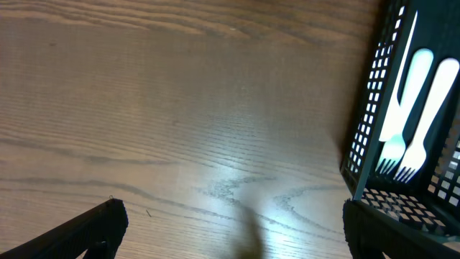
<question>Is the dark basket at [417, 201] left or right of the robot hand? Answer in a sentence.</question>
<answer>I'd say right.</answer>
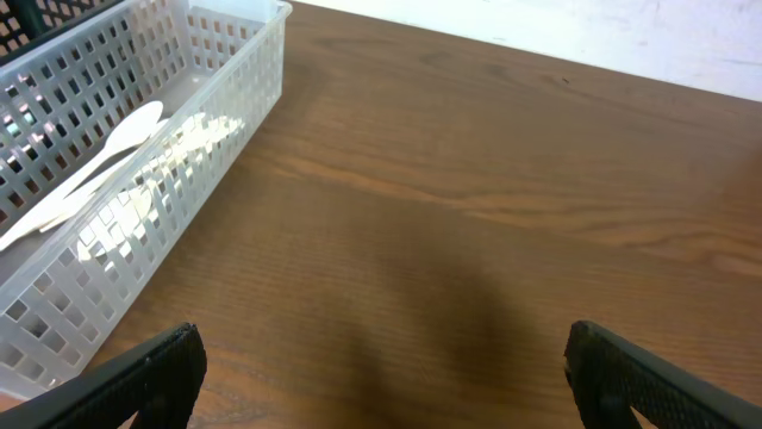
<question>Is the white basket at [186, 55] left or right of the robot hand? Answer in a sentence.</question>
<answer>I'd say left.</answer>
